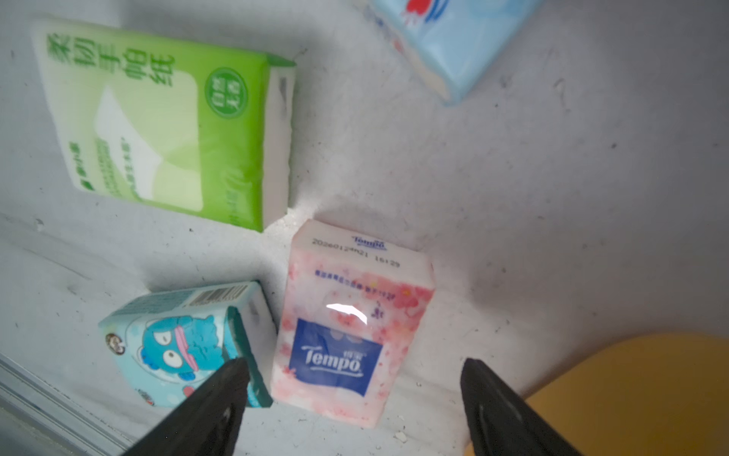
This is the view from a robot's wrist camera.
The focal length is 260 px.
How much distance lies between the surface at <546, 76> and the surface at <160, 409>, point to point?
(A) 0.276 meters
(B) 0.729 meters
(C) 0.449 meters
A
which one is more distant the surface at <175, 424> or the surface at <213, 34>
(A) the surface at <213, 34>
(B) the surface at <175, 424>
A
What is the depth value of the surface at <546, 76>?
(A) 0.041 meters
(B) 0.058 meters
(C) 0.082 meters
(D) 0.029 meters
C
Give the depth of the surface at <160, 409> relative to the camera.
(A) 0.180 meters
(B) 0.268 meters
A
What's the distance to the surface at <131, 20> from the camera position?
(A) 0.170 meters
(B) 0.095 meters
B
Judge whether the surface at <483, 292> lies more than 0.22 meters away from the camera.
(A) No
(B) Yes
A
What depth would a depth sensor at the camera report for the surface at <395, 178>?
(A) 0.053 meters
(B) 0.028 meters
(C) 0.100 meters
C
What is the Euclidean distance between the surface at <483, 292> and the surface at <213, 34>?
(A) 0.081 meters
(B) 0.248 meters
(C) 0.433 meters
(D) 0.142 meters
D
